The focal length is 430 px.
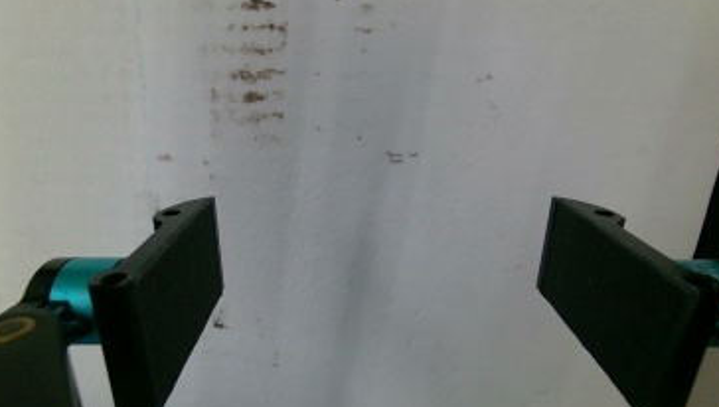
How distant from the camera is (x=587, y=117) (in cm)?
21.9

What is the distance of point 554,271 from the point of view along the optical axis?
109 mm

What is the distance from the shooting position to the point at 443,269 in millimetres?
240

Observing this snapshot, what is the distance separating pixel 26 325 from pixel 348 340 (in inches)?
8.04

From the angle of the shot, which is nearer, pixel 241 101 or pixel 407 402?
pixel 241 101

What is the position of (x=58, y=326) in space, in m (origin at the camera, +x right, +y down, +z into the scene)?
(-0.046, 0.019, 0.063)

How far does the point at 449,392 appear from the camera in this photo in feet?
0.844

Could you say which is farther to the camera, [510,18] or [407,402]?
[407,402]

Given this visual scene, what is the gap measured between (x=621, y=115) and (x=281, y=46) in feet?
0.570

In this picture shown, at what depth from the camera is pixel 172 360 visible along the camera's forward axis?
0.256 ft

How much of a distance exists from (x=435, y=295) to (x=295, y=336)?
0.087 metres

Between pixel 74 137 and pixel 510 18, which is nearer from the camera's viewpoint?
pixel 510 18

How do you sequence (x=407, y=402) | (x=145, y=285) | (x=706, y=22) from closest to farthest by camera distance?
(x=145, y=285)
(x=706, y=22)
(x=407, y=402)

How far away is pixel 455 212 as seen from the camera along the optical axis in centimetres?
23.3

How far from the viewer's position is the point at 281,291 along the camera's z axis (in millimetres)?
248

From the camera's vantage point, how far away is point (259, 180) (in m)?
0.234

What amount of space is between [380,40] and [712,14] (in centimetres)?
15.4

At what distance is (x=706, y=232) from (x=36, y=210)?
0.372 metres

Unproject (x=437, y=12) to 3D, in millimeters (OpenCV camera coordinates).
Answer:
(38, -93, 212)

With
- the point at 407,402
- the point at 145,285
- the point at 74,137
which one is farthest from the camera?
the point at 407,402

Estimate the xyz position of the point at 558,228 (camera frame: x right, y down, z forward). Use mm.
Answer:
(49, 6, 108)

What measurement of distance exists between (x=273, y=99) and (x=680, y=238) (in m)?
0.226

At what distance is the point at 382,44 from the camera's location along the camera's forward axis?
0.216 m
